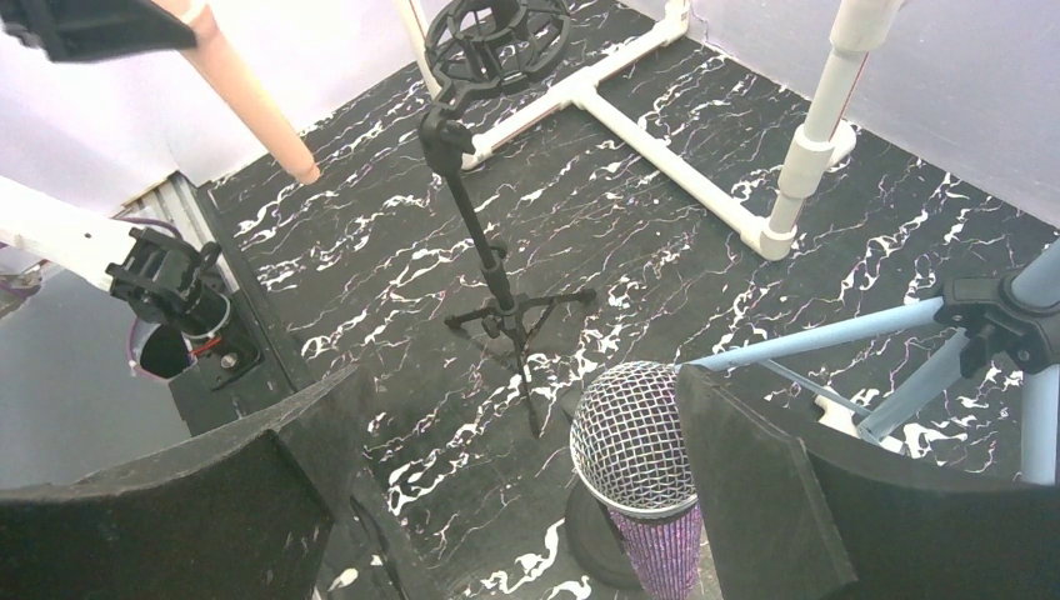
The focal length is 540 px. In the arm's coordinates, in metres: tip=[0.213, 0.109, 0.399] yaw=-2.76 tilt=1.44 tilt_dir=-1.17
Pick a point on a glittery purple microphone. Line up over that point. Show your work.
Glittery purple microphone: at (628, 443)
Going straight down, the gripper lands at: (598, 559)
Offset right in the picture: about 0.027 m
Offset up in the picture: about -0.010 m, ignoring height (the point only appears above the landing spot because of the viewpoint)
Picture right, in the arm's axes = (cos(yaw), sin(yaw)) = (cos(-2.76), sin(-2.76)) = (-0.928, -0.372)
Picture up, in the arm's axes = (-sin(yaw), cos(yaw)) = (0.372, -0.928)
Move = offset right * picture right + offset up * picture up = 0.027 * (-0.928, -0.372) + (-0.010) * (0.372, -0.928) = (-0.029, -0.001) m
Target = tip + move = (0.213, 0.109) + (-0.029, -0.001) = (0.184, 0.108) m
Distance to move = sqrt((-0.029)^2 + (-0.001)^2) = 0.029 m
Already lined up (within 0.02 m)? 0.029 >= 0.02, so no
